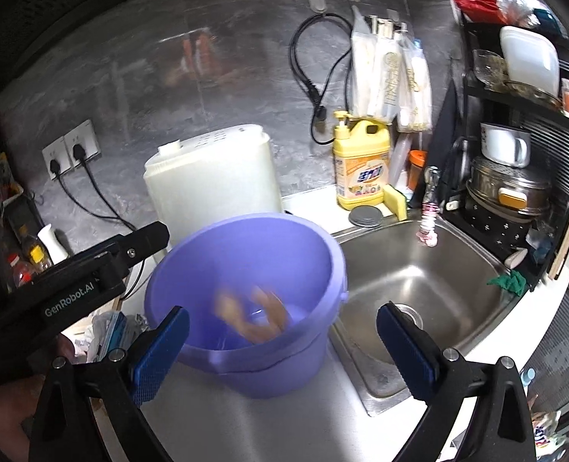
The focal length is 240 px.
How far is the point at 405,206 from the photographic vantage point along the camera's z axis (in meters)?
0.50

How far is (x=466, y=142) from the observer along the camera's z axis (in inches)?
16.76

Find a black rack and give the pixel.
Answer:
[523,107]

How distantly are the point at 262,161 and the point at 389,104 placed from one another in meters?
0.36

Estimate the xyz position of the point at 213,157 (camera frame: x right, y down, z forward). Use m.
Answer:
(-0.089, -0.093, 0.280)

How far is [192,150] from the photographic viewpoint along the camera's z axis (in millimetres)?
285

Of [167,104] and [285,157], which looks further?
[285,157]

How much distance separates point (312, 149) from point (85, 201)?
1.938 ft

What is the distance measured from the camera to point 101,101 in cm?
34.0

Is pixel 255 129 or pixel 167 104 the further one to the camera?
pixel 167 104

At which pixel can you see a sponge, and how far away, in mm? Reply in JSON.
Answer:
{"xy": [395, 202], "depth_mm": 515}

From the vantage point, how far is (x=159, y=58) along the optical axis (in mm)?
343

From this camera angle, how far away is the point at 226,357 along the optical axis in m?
0.14

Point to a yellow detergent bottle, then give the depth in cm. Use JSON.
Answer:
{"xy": [363, 163], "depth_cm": 51.1}

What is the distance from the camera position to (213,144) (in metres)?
0.29

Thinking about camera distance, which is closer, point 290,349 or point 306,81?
point 290,349

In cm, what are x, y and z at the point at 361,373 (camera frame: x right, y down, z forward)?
(9.9, 18.1, 24.9)

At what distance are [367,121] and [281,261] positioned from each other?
15.59 inches

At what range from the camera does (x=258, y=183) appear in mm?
320

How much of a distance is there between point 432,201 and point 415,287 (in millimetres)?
254

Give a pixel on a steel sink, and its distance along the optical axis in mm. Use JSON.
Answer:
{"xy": [416, 282], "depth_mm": 538}
